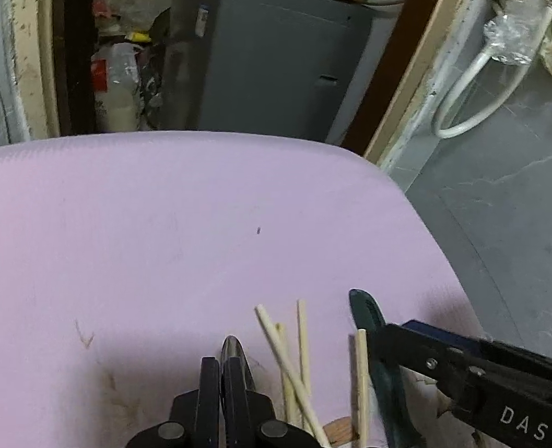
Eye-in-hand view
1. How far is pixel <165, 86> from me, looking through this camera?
Around 1.208 meters.
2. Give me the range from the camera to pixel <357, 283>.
Its depth is about 0.197 meters.
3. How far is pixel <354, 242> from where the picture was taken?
The depth is 0.219 meters.
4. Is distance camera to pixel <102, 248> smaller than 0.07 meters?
no
